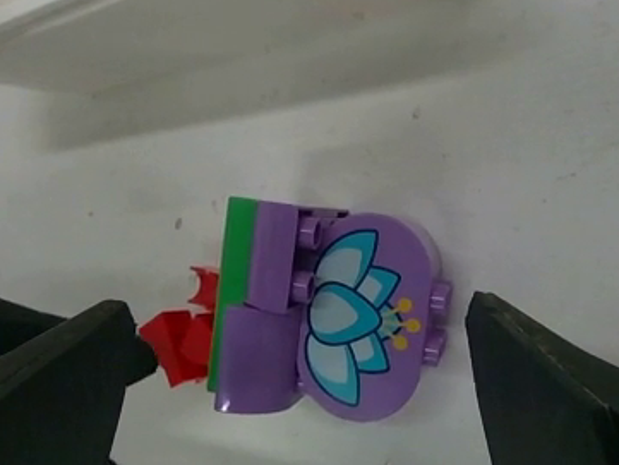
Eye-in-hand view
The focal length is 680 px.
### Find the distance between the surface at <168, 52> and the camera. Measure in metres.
About 0.281 metres from the camera.

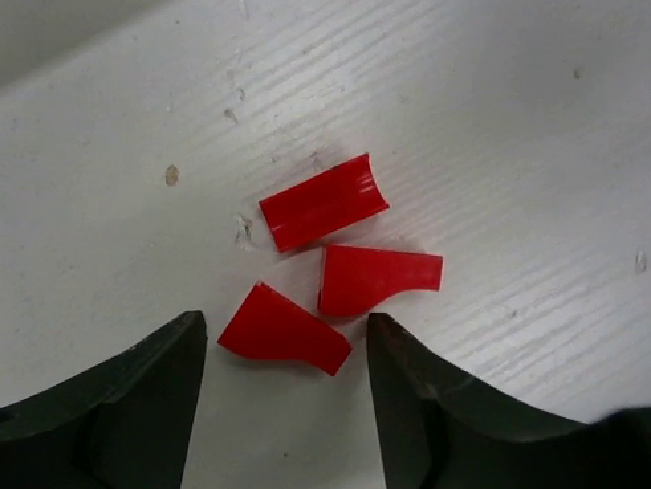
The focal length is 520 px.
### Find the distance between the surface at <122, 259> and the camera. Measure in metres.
About 0.150 metres from the camera.

